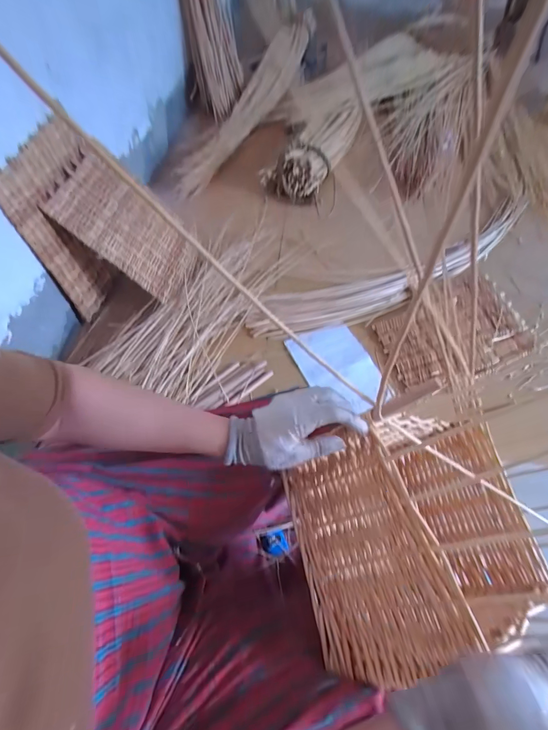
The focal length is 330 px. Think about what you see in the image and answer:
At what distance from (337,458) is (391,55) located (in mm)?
2179

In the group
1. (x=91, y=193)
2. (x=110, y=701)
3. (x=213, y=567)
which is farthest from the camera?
(x=91, y=193)

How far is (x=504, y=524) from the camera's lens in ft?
1.73

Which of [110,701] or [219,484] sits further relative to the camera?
[219,484]

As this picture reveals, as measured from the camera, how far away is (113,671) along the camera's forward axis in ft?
0.96

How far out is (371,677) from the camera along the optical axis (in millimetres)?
365

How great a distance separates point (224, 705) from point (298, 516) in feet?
0.70

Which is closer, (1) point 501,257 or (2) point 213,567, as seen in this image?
(2) point 213,567

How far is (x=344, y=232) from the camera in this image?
4.083ft

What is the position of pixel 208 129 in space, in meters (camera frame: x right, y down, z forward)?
(-0.290, -1.052, 1.472)

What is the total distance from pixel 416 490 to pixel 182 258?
93.5 cm

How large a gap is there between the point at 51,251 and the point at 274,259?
2.130 ft

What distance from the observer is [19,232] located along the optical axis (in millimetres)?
757

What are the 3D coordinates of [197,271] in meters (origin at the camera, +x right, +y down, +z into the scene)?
(-0.253, -0.313, 1.096)

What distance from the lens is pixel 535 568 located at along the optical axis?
1.616ft

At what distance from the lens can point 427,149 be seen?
155.0cm

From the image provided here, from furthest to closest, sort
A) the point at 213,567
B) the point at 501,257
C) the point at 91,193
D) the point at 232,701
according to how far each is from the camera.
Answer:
the point at 501,257 > the point at 91,193 > the point at 213,567 > the point at 232,701

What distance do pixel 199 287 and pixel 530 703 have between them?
1038 millimetres

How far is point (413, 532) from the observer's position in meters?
0.36

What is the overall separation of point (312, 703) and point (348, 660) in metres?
0.07

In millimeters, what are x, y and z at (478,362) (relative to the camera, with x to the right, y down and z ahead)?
(621, -8, 1000)

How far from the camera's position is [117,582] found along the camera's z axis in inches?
12.94

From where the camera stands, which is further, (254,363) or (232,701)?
(254,363)
